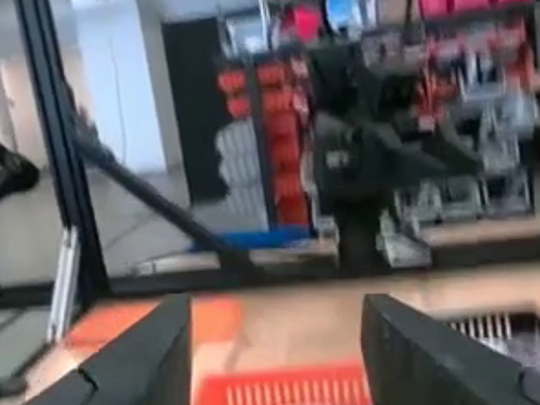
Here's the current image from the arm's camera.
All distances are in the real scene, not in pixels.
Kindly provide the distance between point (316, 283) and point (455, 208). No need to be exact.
Approximately 1693 millimeters.

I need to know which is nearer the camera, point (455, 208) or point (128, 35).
Going with point (455, 208).

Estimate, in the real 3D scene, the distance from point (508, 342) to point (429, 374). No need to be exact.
Approximately 377 millimeters.

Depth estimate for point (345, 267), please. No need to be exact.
The depth is 749 millimeters.

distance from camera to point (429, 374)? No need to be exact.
Roughly 80 millimeters.

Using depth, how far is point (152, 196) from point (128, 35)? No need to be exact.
I get 4453 millimeters.

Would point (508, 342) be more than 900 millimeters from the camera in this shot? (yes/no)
No.

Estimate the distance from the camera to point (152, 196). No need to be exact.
Around 746 millimeters.

